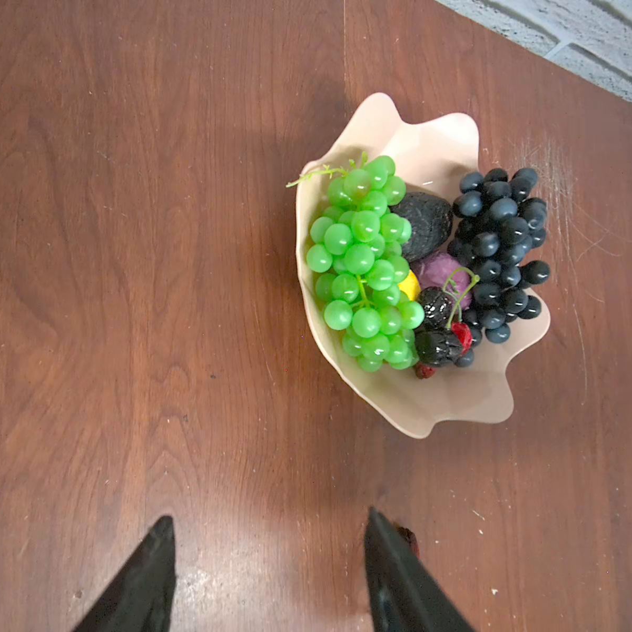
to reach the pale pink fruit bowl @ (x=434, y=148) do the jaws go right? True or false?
true
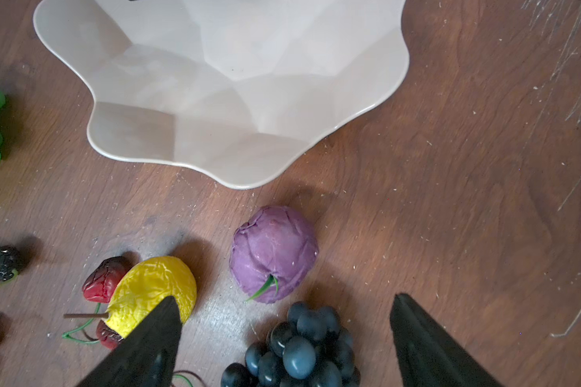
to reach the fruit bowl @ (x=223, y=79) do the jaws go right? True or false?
false
